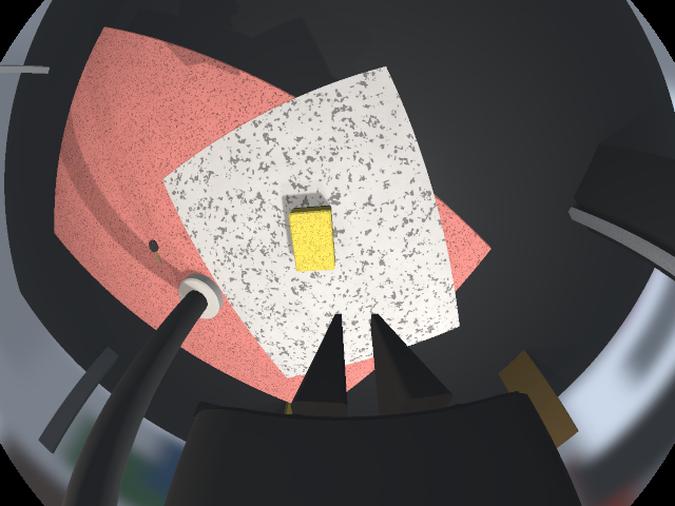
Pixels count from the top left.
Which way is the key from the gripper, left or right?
Left.
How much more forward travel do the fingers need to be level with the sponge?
8.8 inches.
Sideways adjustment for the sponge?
Left 1.6 inches.
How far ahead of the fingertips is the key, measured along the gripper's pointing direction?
10.2 inches.
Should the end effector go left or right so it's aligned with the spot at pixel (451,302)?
Right.
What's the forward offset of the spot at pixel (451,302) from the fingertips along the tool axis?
10.0 inches.
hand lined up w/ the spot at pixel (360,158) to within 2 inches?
Nope.
